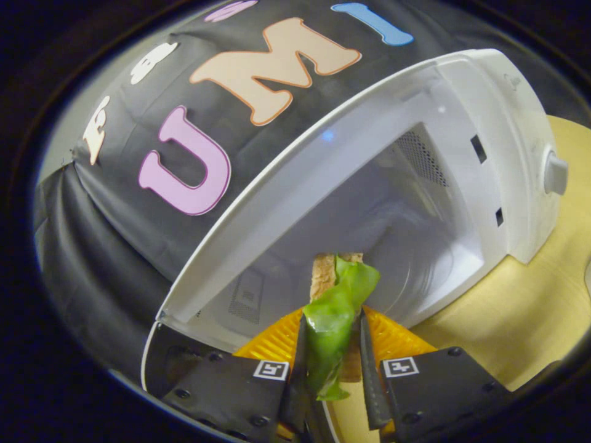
Distance from camera to pixel (274, 105) minus distance to pixel (281, 335): what is it?
A. 19.0 centimeters B. 28.9 centimeters
Answer:
B. 28.9 centimeters
Guess how far the open microwave at (477, 184) is from the lens.
A. 89.7 centimeters B. 9.3 centimeters C. 19.8 centimeters D. 42.1 centimeters
Answer:
B. 9.3 centimeters
For this image, determine the depth of pixel (202, 339).
A. 8.6 centimeters B. 16.0 centimeters
Answer:
B. 16.0 centimeters
